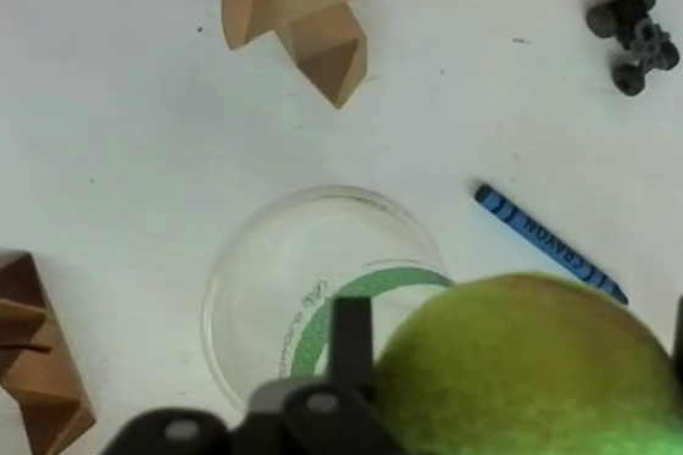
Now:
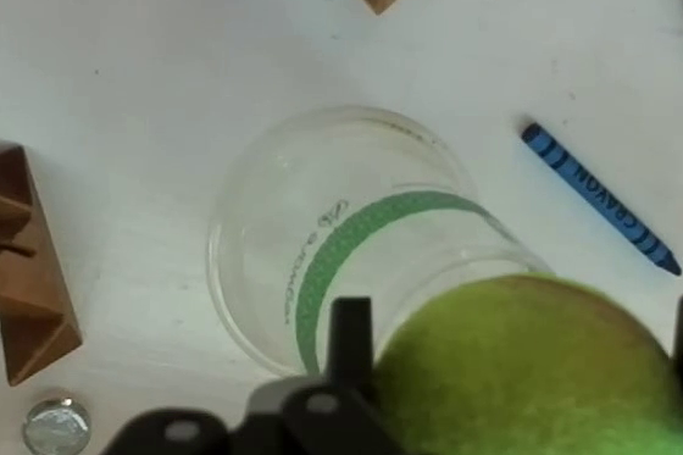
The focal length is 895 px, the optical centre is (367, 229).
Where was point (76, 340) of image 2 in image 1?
[91, 420]
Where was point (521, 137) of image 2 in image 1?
[474, 197]
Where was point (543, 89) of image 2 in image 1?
[490, 154]
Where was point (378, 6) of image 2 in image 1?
[338, 101]
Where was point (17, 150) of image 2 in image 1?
[26, 257]
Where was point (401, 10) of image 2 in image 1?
[358, 99]
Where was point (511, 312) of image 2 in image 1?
moved
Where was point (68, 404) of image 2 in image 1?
out of view
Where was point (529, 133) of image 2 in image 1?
[481, 193]
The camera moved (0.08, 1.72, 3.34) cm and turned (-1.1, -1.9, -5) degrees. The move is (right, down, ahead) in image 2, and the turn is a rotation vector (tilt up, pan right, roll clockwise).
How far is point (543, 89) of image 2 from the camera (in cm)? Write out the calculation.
Same point in image 1: (490, 154)
Lens distortion: small
With the camera's turn undone = (490, 154) rotated by (1.1, 1.9, 5) degrees = (527, 149)
Disparity in y = 149 - 89 = 60 px
Pixels from centre = 149 - 229 = -80 px
Depth = (focal length × move down - pixels from centre × move ahead) / disparity = (895 × 1.72 - (-80) × 3.34) / 60 = (1539.4 - (-267.2)) / 60 = 1806.6 / 60 = 30.1 cm
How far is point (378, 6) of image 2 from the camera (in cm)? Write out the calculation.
Same point in image 1: (338, 101)
Lens distortion: small
With the camera's turn undone = (338, 101) rotated by (1.1, 1.9, 5) degrees = (380, 83)
Disparity in y = 83 - 6 = 77 px
Pixels from centre = 83 - 229 = -146 px
Depth = (focal length × move down - pixels from centre × move ahead) / disparity = (895 × 1.72 - (-146) × 3.34) / 77 = (1539.4 - (-487.64)) / 77 = 2027.04 / 77 = 26.3 cm
